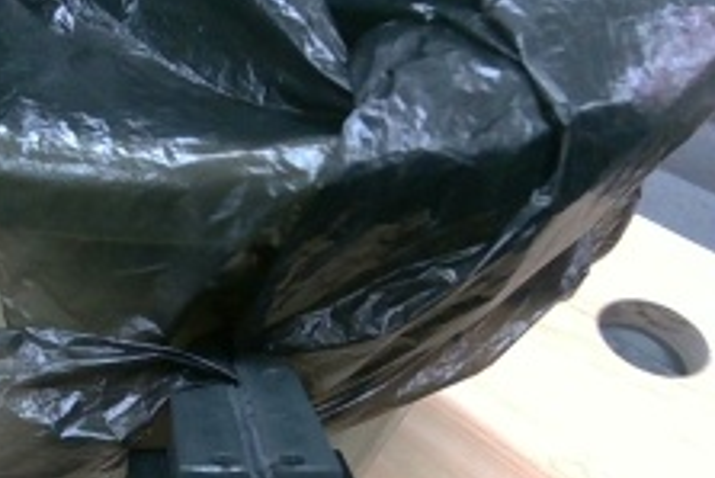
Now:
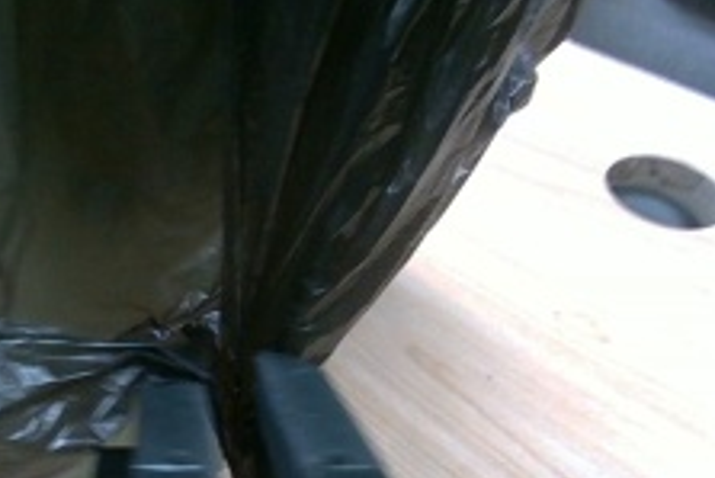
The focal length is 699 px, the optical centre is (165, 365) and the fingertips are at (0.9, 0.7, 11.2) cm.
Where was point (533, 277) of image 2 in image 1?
[531, 422]
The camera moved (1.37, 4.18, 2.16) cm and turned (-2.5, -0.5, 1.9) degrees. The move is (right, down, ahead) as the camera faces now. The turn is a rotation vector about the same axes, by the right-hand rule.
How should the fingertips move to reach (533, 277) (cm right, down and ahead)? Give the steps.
Match in image 1: (531, 422)
Lens distortion: small
Corrected for the turn = (531, 422) rotated by (2.5, 0.5, -1.9) degrees = (539, 379)
Disparity in y = 379 − 277 = 102 px
Pixels from centre = 379 − 365 = 14 px
Depth = (focal length × move down − pixels from centre × move ahead) ÷ disparity = (699 × 4.18 − 14 × 2.16) ÷ 102 = (2921.82 − 30.24) ÷ 102 = 2891.58 ÷ 102 = 28.3 cm
Right of the camera = (x − centre x) × depth ÷ focal length = (533 − 165) × 28.3 ÷ 699 = 14.9 cm
Down from the camera = (y − centre y) × depth ÷ focal length = (277 − 365) × 28.3 ÷ 699 = -3.6 cm
Offset = (right, down, depth) − fingertips = (14.9, -3.6, 28.3) − (0.9, 0.7, 11.2) = (14.0, -4.3, 17.1) cm
Would closing now pinch that exact spot? no
